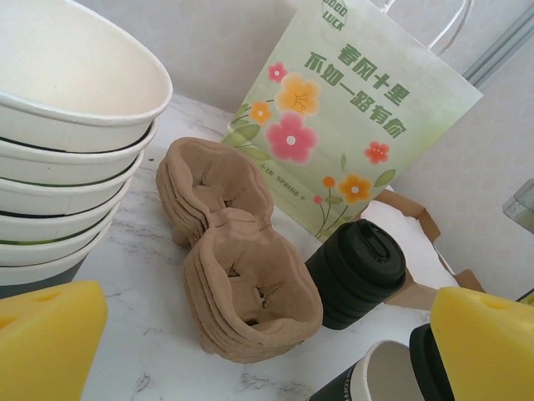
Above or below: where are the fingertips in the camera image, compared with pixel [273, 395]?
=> above
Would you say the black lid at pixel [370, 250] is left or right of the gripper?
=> right
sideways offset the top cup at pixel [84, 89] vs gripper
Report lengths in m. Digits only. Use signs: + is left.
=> 0.093
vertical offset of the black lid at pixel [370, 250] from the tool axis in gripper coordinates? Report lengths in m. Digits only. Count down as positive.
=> 0.139
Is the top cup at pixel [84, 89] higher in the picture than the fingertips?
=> yes
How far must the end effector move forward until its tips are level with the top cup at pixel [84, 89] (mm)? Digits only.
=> 97
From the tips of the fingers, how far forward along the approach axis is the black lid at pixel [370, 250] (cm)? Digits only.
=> 20.1
